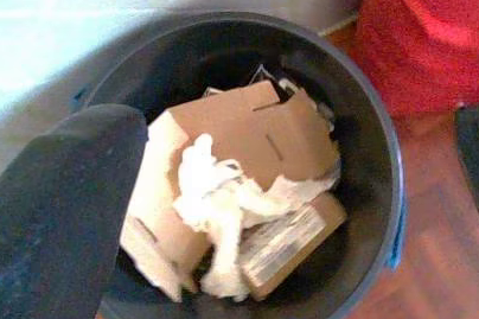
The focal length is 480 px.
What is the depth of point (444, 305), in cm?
66.8
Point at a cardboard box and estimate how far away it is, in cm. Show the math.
Pixel: (272, 250)
Opposite edges: (245, 278), (330, 195)
Size in pixels = √((330 - 245)² + (278 - 195)²) = 119 px
Physical size ≈ 12.7 cm
Depth = focal length · physical size / size in pixels = 480 · 12.7 / 119 = 51.2 cm
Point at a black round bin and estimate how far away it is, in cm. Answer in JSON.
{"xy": [198, 51], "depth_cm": 48.6}
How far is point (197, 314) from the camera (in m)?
0.460
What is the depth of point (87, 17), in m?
0.393
